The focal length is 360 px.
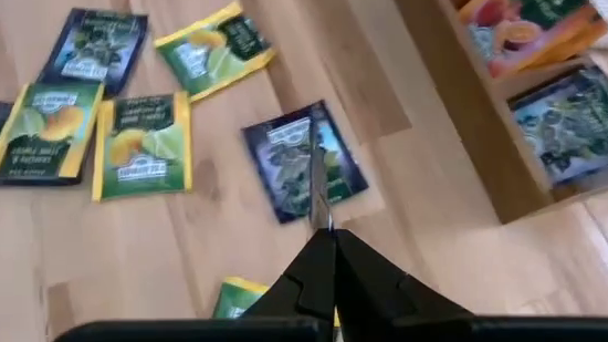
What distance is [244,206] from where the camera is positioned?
24.0cm

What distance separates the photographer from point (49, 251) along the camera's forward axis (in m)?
0.225

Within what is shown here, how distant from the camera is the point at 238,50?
0.281m

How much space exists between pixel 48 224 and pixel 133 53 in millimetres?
139

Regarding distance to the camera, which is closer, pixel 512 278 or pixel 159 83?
pixel 512 278

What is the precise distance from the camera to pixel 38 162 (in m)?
0.234

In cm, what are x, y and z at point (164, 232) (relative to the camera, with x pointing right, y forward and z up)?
(-9.1, 23.2, -4.0)

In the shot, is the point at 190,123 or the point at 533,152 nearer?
the point at 533,152

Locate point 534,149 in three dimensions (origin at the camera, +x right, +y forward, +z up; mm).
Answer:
(146, 226, 13)

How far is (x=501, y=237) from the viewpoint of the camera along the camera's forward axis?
238mm

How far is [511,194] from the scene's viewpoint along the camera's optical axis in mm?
226

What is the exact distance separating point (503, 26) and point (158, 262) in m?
0.270

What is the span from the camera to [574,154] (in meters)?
0.217

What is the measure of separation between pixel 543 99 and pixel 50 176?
0.323 m

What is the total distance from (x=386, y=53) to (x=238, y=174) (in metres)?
0.153

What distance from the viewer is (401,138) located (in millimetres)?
263

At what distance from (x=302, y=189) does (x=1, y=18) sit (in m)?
0.284

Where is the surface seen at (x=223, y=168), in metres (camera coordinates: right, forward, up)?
(-0.056, 0.250, 0.001)

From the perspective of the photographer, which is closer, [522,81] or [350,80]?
[522,81]

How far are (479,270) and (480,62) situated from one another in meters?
0.134

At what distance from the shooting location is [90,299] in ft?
0.706
